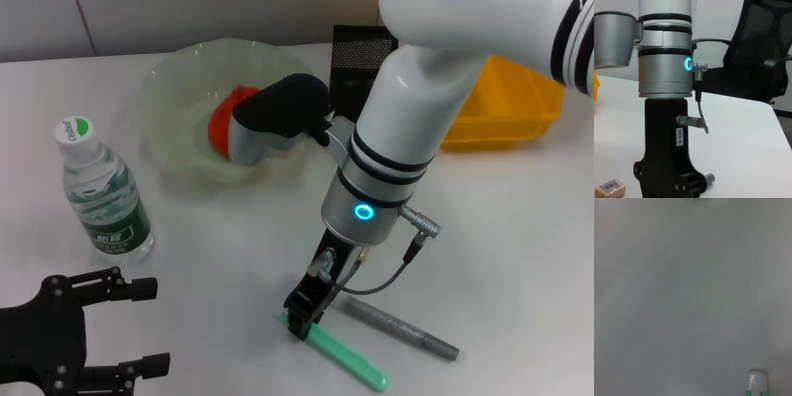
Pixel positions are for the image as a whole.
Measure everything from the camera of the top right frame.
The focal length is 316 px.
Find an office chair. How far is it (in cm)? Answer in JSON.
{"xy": [762, 42], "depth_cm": 224.2}
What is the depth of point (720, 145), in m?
0.567
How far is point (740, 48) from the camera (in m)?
2.307
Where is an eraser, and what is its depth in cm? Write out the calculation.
Location: (609, 188)
Endpoints: (595, 188), (624, 188)
Size in pixels = 624 - 595 = 29 px
Actual size: about 3.6 cm
Depth = focal length * actual size / size in pixels = 316 * 3.6 / 29 = 39.2 cm
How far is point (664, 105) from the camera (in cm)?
30.4
